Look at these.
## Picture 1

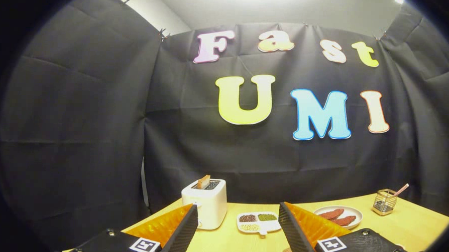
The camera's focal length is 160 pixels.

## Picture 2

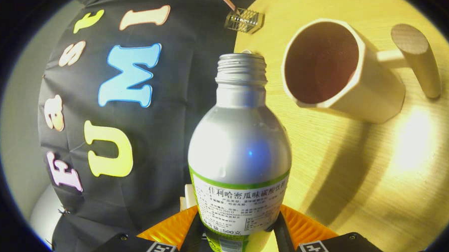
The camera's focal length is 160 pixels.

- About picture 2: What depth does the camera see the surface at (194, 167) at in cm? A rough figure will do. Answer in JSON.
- {"answer_cm": 9}
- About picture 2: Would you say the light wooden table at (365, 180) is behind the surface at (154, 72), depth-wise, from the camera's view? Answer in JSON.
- {"answer": false}
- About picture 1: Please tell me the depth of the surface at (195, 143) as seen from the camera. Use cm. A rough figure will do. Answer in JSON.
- {"answer_cm": 84}
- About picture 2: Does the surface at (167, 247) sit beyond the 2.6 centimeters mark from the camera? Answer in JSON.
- {"answer": true}
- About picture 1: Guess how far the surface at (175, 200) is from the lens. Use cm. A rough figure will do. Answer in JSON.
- {"answer_cm": 82}
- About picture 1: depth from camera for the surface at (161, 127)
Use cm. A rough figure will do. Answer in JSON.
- {"answer_cm": 91}
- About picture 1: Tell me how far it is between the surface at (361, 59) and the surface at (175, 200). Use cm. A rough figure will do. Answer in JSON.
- {"answer_cm": 161}
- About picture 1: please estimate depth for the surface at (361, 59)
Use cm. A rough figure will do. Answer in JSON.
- {"answer_cm": 76}
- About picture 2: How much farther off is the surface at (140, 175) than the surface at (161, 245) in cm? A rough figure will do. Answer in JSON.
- {"answer_cm": 67}
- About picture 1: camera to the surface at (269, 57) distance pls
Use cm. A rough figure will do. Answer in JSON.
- {"answer_cm": 89}
